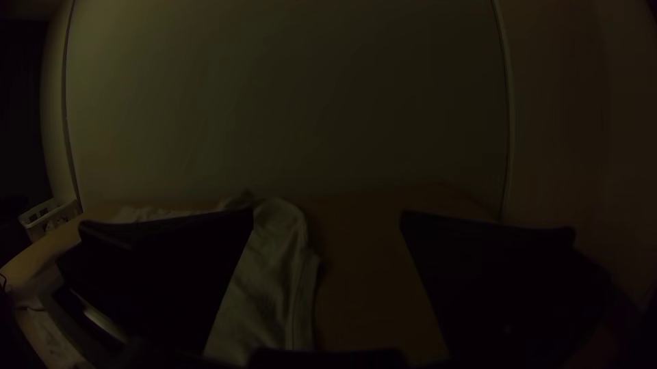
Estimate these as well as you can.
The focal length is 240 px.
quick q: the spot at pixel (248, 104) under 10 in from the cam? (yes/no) no
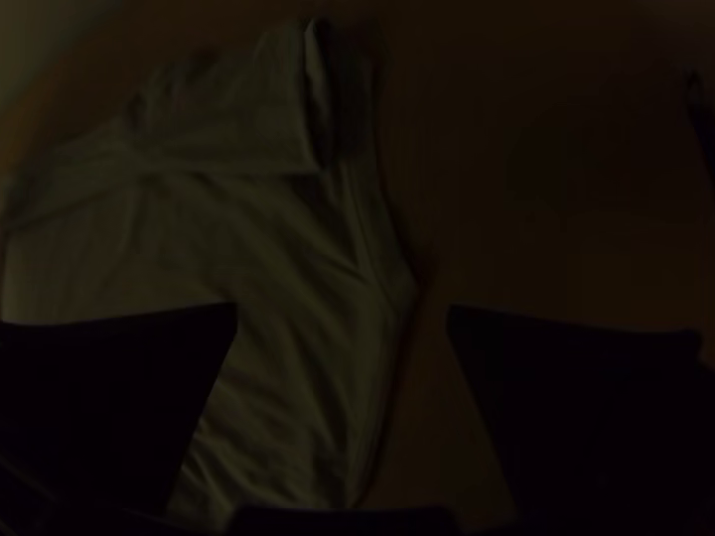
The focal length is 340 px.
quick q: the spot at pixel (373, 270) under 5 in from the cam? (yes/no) no
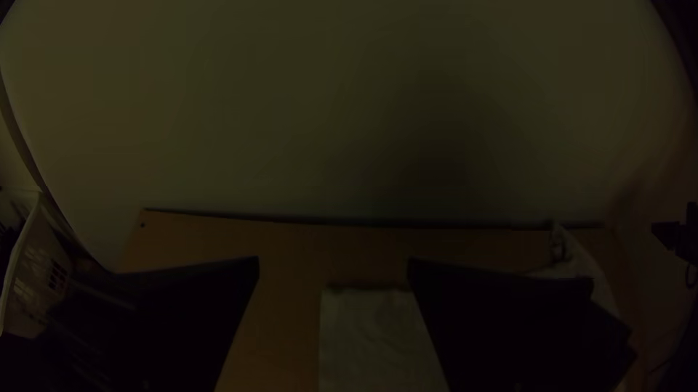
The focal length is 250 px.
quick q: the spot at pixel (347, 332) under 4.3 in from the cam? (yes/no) no
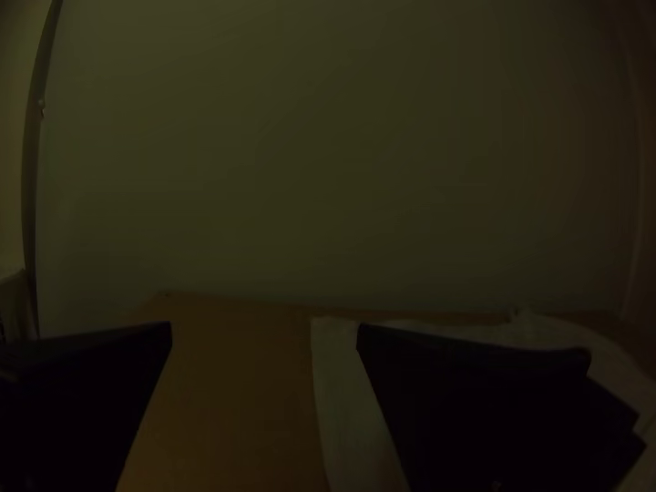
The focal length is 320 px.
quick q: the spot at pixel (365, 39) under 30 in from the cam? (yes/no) yes
